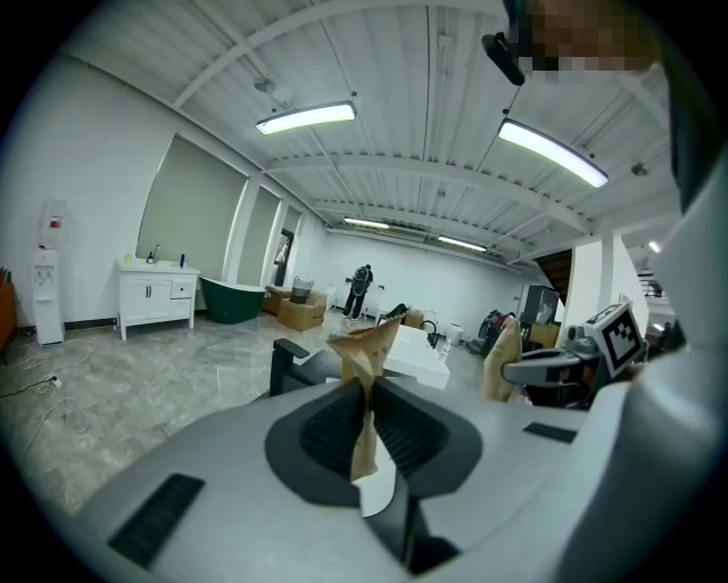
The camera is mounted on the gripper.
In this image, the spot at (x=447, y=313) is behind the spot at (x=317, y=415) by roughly 14 ft.
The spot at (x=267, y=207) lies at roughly 10 ft from the camera.
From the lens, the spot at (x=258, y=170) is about 8 ft away.
